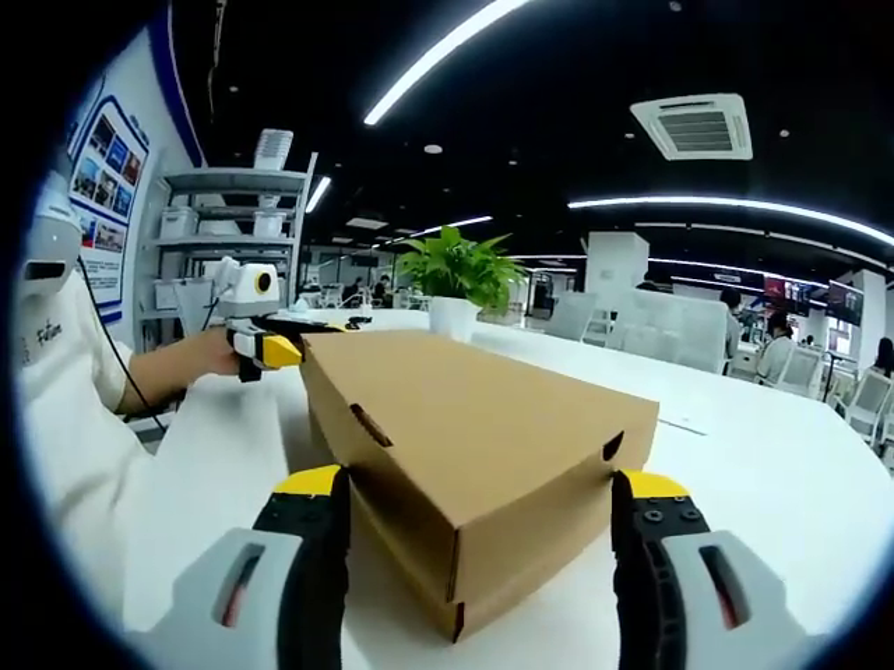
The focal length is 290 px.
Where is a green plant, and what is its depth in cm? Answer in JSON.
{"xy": [449, 265], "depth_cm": 78.5}
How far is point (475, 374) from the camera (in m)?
0.180
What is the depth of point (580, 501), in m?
0.097
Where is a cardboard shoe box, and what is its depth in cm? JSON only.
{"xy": [482, 454], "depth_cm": 9.3}
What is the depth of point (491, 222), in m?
5.144
